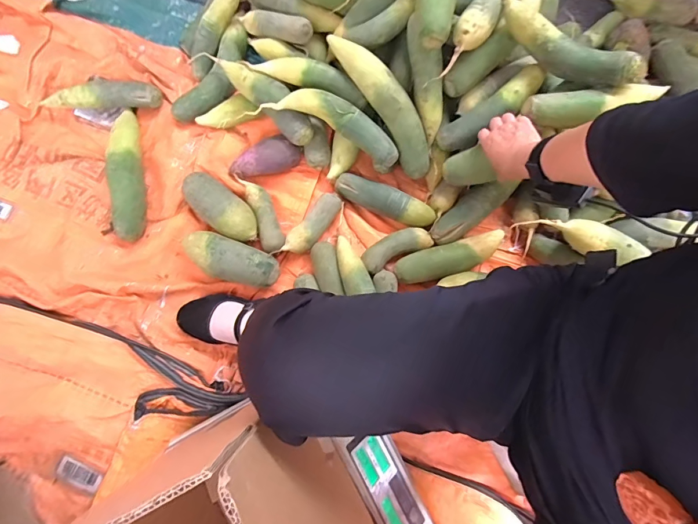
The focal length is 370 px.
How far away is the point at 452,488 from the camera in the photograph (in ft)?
2.16

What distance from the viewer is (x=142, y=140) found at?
0.79 meters

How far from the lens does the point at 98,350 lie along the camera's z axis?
0.67 meters

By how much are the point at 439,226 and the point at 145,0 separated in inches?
32.65

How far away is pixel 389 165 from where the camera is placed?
2.322 feet

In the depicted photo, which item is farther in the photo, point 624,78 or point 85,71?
point 85,71

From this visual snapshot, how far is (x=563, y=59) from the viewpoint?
1.949 feet

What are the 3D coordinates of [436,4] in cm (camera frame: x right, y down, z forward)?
(14.2, -41.8, 60.4)

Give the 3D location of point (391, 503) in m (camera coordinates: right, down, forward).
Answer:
(0.068, 0.387, 0.596)

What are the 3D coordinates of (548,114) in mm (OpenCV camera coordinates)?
(313, -232, 584)

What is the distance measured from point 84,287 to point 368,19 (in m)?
0.72

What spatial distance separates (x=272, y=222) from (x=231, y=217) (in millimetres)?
75

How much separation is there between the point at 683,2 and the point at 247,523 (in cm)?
119.1

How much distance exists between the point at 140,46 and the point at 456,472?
3.542ft

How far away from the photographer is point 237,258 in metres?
0.65

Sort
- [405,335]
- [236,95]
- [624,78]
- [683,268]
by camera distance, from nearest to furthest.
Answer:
[683,268]
[405,335]
[624,78]
[236,95]

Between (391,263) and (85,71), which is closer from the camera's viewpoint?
(391,263)

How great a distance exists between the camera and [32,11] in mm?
819

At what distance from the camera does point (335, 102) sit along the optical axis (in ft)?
2.18

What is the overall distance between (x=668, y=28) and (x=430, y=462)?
1039mm

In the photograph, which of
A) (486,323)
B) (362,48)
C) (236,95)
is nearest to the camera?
(486,323)

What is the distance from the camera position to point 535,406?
0.34 metres

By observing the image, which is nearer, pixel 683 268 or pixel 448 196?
pixel 683 268
